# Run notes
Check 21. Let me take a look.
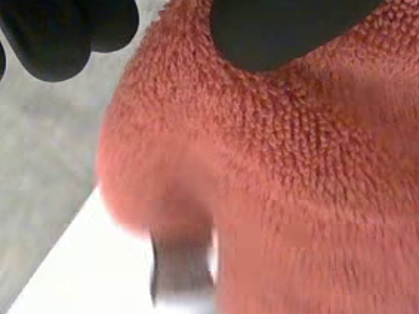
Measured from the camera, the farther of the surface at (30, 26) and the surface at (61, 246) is the surface at (61, 246).
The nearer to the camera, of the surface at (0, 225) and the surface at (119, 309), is the surface at (119, 309).
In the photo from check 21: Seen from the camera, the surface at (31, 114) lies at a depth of 60.5 cm.
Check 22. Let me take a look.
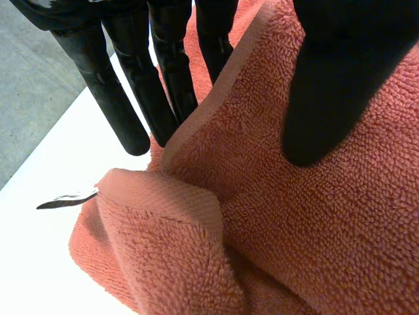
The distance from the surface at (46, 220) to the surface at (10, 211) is 12.5 cm.
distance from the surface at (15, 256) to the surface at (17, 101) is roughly 32.5 cm
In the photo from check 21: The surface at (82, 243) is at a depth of 58.0 cm.
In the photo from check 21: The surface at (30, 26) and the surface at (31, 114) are 51.1 cm apart.
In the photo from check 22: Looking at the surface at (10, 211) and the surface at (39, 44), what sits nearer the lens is the surface at (10, 211).
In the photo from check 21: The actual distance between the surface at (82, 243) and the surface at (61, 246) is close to 4.0 cm.
